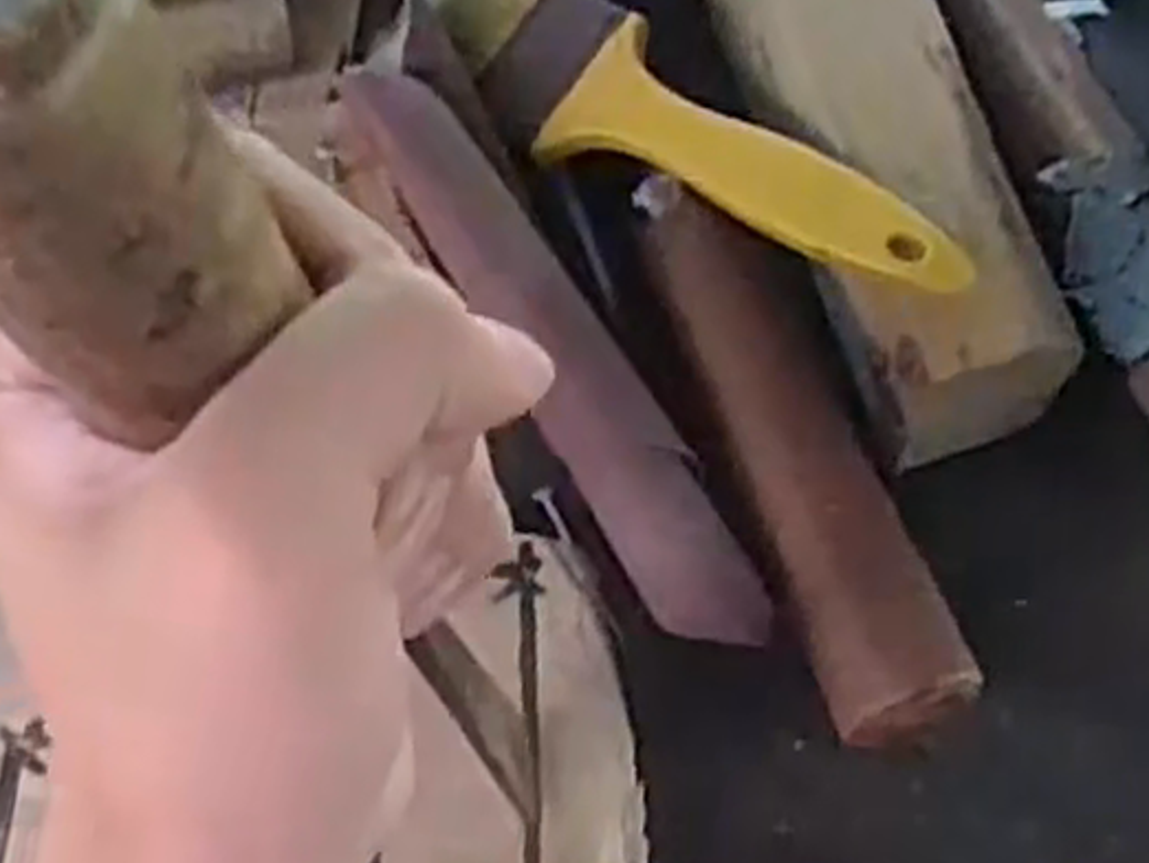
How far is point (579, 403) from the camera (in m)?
0.374
